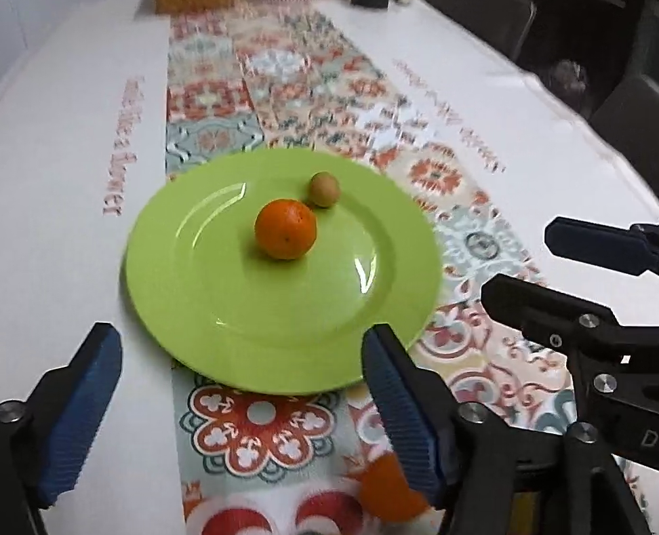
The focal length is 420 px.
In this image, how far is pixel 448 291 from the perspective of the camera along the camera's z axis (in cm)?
29.6

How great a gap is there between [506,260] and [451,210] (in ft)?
0.219

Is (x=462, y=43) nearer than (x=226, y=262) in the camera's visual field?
No

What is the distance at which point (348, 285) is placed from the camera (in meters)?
0.284

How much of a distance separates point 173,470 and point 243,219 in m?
0.188

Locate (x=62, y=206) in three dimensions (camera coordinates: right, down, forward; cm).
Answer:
(-22.9, -5.0, 30.5)

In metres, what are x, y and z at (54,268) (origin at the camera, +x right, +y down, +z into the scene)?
(-0.204, 0.005, 0.264)

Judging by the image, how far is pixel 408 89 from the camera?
1.649 ft

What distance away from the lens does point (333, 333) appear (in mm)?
257

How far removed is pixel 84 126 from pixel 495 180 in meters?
0.445

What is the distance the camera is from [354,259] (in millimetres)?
299

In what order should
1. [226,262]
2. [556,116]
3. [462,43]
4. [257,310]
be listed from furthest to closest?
[462,43]
[556,116]
[226,262]
[257,310]

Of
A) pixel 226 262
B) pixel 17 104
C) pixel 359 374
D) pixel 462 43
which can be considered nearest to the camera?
pixel 359 374

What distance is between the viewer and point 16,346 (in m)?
0.218

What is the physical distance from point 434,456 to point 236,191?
28.1 cm

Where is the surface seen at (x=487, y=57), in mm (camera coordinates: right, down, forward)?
(299, -355, 641)

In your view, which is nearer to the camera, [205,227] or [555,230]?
[555,230]

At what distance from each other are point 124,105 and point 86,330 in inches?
12.11

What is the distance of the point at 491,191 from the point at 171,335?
31.2 centimetres

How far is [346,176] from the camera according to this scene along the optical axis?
33.9 cm

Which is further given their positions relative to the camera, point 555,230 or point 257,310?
point 257,310

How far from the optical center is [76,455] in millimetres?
75

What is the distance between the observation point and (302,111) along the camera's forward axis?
17.13 inches
